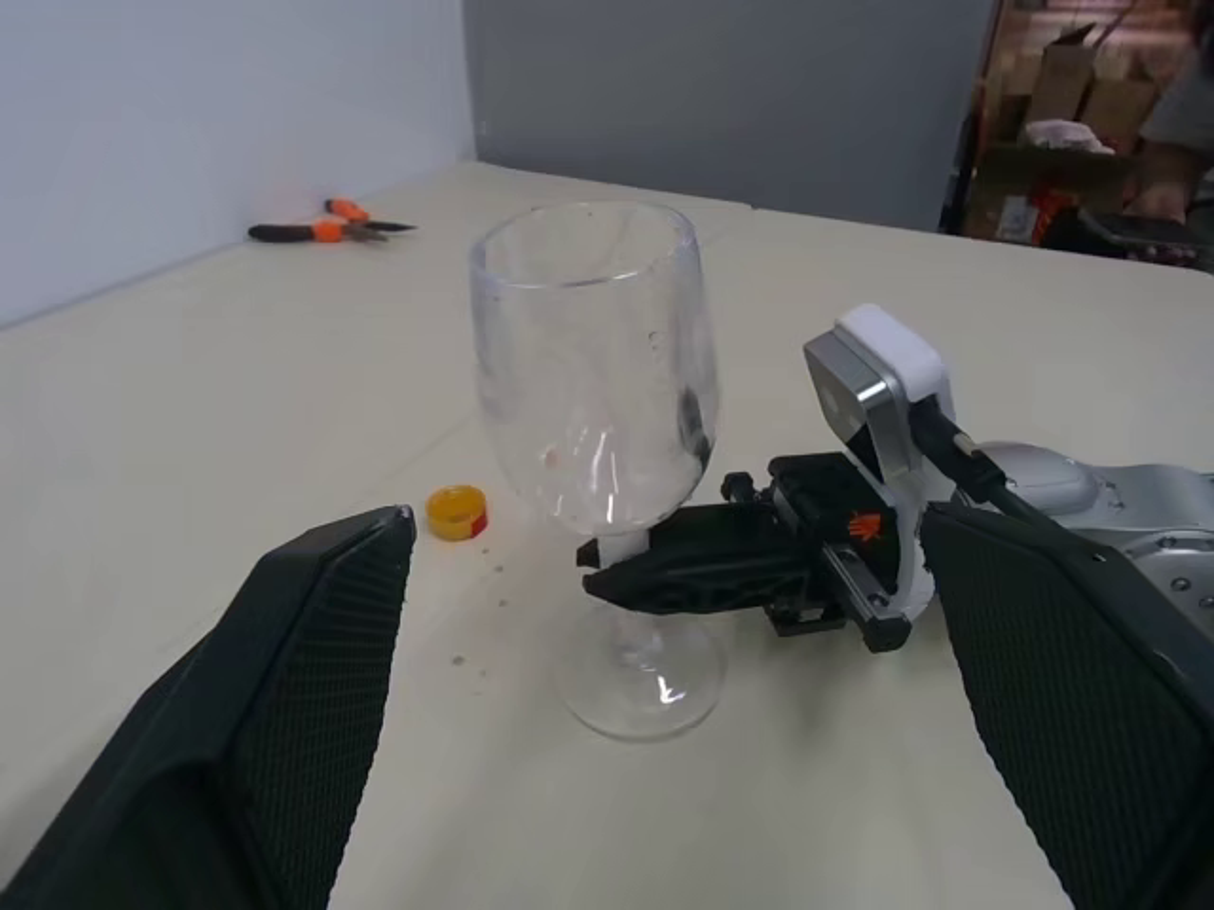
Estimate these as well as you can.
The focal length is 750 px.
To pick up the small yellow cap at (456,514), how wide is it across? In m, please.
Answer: 0.029
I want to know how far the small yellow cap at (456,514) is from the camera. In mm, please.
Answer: 360
